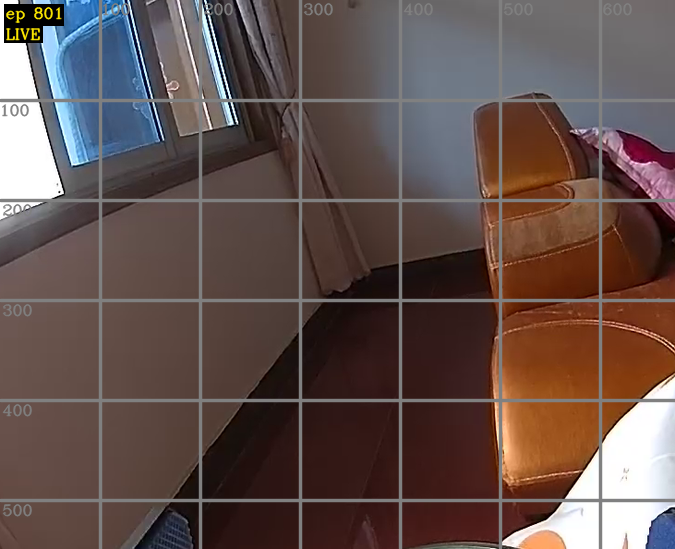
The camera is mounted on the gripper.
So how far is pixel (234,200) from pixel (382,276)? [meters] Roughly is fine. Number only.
1.0
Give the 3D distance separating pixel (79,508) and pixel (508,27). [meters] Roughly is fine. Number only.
2.6
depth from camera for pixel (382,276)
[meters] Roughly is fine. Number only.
2.9
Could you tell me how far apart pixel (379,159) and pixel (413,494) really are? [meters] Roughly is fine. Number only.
1.8
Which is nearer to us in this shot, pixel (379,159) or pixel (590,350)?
pixel (590,350)
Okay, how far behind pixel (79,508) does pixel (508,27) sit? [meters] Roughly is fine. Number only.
1.3
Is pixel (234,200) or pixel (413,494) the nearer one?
pixel (413,494)
